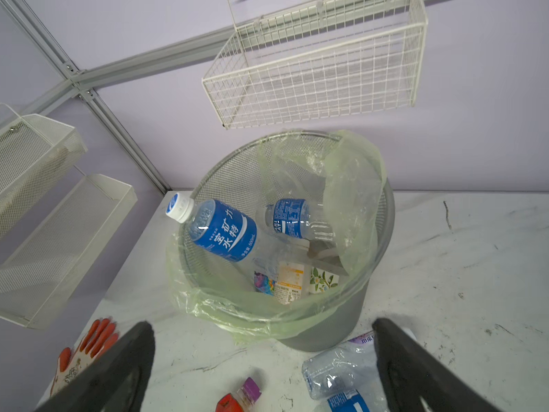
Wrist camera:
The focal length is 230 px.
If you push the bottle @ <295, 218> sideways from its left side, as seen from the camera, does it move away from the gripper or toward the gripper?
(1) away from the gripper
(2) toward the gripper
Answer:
(1) away from the gripper
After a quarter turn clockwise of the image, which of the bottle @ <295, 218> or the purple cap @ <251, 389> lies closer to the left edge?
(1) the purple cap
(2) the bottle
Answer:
(1) the purple cap
